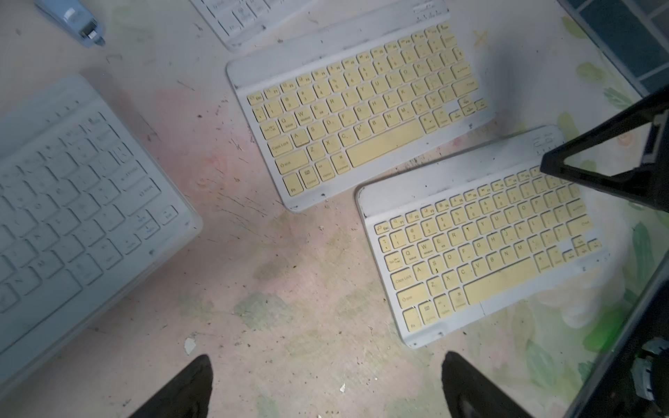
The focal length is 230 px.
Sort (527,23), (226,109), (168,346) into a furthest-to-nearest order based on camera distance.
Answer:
(527,23) → (226,109) → (168,346)

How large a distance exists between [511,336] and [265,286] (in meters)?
0.243

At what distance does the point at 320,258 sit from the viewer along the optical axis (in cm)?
21.3

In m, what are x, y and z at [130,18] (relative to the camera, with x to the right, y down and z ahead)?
(-0.177, -0.172, 0.211)

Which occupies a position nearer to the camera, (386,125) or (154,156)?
(154,156)

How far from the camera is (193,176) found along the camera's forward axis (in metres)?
0.205

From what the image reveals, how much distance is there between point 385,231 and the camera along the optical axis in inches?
8.71

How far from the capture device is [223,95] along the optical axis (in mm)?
216

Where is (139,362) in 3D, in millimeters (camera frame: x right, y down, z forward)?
(-152, 105, 188)

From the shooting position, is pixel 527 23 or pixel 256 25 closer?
pixel 256 25

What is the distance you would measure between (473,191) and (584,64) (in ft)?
0.692

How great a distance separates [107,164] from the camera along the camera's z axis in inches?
6.92

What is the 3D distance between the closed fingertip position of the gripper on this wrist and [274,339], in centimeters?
12.4

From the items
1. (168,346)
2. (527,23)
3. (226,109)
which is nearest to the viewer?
(168,346)

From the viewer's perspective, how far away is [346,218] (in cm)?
22.1

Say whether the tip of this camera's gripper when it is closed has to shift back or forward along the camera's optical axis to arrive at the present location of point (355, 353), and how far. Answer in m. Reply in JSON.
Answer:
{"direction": "forward", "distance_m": 0.114}

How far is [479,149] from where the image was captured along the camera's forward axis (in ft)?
0.803

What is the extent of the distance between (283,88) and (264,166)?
0.241ft

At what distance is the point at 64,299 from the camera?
164 millimetres

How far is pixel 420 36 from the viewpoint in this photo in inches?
9.72

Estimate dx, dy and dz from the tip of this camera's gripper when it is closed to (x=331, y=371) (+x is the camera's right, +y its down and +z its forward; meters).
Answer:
(0.003, 0.072, 0.110)

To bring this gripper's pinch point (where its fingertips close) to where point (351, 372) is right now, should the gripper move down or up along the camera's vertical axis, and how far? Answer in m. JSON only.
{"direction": "down", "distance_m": 0.074}

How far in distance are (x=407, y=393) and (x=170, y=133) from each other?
11.96 inches

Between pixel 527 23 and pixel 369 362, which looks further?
pixel 527 23

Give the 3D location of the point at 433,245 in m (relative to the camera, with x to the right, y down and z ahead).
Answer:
(0.103, 0.022, 0.228)

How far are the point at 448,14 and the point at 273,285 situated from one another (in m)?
0.323

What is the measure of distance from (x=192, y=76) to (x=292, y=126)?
99 mm
